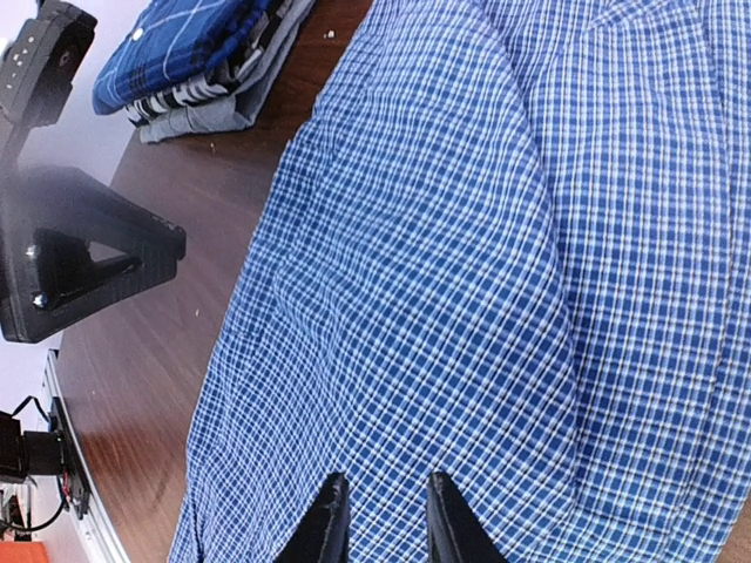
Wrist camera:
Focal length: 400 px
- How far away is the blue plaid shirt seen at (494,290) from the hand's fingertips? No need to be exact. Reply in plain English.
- Distance from the claw tips to the blue plaid shirt seen at (494,290) is estimated at 8 cm.
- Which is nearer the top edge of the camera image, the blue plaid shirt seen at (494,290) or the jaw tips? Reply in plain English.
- The blue plaid shirt seen at (494,290) is nearer the top of the camera image than the jaw tips.
